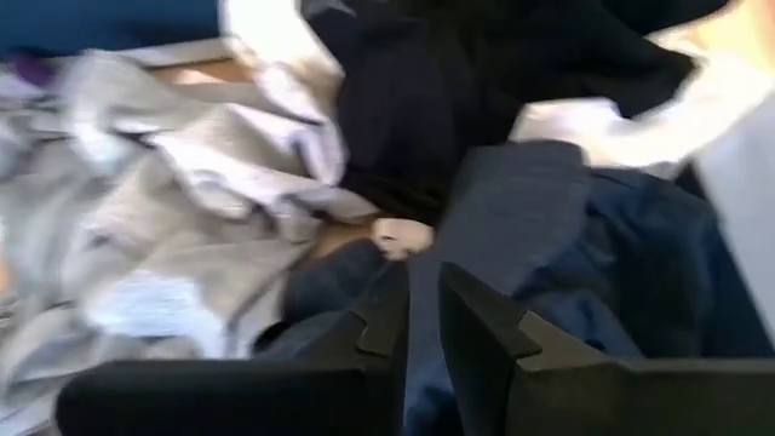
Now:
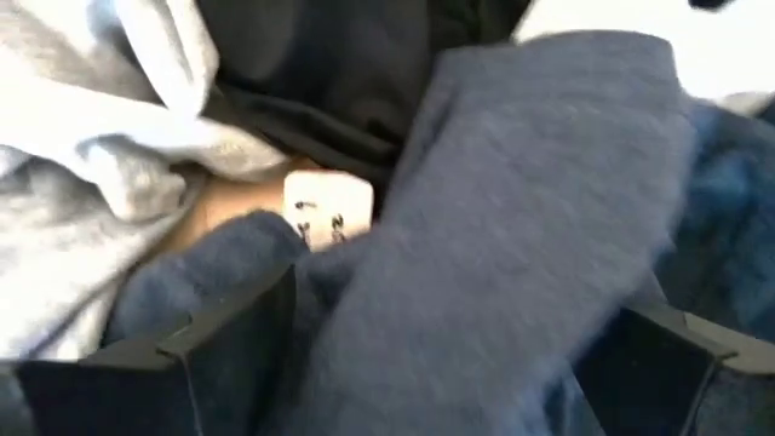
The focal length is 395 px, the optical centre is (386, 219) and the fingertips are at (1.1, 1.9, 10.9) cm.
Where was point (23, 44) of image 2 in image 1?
[254, 152]
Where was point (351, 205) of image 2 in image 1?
[418, 239]
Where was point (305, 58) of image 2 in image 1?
[392, 153]
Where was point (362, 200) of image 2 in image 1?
[425, 236]
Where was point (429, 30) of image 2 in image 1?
[461, 137]
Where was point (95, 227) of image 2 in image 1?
[274, 244]
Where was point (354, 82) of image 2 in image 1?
[420, 166]
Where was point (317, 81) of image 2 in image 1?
[397, 166]
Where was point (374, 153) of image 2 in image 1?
[431, 206]
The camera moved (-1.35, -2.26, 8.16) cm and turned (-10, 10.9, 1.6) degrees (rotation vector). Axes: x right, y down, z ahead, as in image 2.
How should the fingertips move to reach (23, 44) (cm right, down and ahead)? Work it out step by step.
Same point in image 1: (254, 152)
Lens distortion: small
Corrected for the turn = (254, 152) rotated by (10, -10.9, -1.6) degrees = (151, 74)
Disparity in x = 151 − 23 = 128 px
Pixels from centre = 151 − 386 = -235 px
Depth = (focal length × move right − pixels from centre × move ahead) / disparity = (395 × (-1.35) − (-235) × 8.16) / 128 = (-533.25 − (-1917.6)) / 128 = 1384.35 / 128 = 10.8 cm
Right of the camera = (x − centre x) × depth / focal length = (23 − 386) × 10.8 / 395 = -9.9 cm
Down from the camera = (y − centre y) × depth / focal length = (44 − 219) × 10.8 / 395 = -4.8 cm
Offset = (right, down, depth) − fingertips = (-9.9, -4.8, 10.8) − (1.1, 1.9, 10.9) = (-11.0, -6.7, -0.1) cm
Would closing now pinch that exact spot? no
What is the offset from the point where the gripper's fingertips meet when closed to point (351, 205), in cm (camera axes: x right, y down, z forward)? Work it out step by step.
Same point in image 1: (418, 239)
Lens distortion: small
Corrected for the turn = (418, 239) rotated by (10, -10.9, -1.6) degrees = (342, 170)
Disparity in y = 170 − 205 = -35 px
Pixels from centre = 170 − 219 = -49 px
Depth = (focal length × move down − pixels from centre × move ahead) / disparity = (395 × (-2.26) − (-49) × 8.16) / (-35) = (-892.7 − (-399.84)) / (-35) = -492.86 / (-35) = 14.1 cm
Right of the camera = (x − centre x) × depth / focal length = (351 − 386) × 14.1 / 395 = -1.2 cm
Down from the camera = (y − centre y) × depth / focal length = (205 − 219) × 14.1 / 395 = -0.5 cm
Offset = (right, down, depth) − fingertips = (-1.2, -0.5, 14.1) − (1.1, 1.9, 10.9) = (-2.3, -2.4, 3.2) cm
Would closing now pinch that exact spot? no
